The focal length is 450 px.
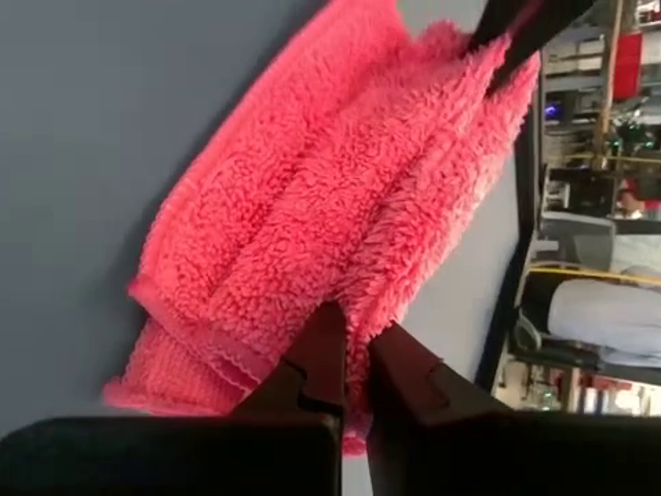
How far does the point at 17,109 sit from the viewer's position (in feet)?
0.248

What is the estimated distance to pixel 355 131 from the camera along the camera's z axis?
0.131m

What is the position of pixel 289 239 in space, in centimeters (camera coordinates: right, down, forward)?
(-1.1, -0.2, 11.5)

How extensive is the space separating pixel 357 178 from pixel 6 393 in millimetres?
94

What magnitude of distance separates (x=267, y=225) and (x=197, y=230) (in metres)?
0.019

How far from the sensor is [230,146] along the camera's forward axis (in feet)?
0.386

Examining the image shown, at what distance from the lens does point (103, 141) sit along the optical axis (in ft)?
0.296

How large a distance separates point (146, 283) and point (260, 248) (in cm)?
2.9

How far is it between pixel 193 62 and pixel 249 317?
0.064 m

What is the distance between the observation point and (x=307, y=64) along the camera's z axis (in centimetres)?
13.3

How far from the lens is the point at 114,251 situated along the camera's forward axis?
0.096 metres

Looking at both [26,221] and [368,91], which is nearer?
[26,221]

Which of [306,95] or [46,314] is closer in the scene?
[46,314]

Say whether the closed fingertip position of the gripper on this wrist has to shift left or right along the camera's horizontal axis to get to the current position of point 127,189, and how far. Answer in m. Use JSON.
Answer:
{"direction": "left", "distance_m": 0.048}

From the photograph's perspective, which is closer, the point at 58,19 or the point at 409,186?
the point at 58,19

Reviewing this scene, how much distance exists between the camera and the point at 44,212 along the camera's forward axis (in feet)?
0.269

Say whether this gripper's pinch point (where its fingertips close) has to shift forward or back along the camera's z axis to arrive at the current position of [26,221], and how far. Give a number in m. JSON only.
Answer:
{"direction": "back", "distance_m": 0.030}

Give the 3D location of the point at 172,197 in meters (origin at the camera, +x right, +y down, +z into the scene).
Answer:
(-0.039, -0.012, 0.107)

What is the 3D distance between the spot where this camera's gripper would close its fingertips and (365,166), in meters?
0.045

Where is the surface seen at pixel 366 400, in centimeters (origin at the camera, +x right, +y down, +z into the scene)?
(0.7, 2.8, 8.4)

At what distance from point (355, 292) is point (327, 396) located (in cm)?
4.1

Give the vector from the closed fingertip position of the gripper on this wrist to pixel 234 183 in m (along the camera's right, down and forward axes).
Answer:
(-0.028, -0.036, 0.007)

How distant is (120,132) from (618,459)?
0.098m

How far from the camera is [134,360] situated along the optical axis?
103 mm

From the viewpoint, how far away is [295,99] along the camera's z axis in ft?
0.429
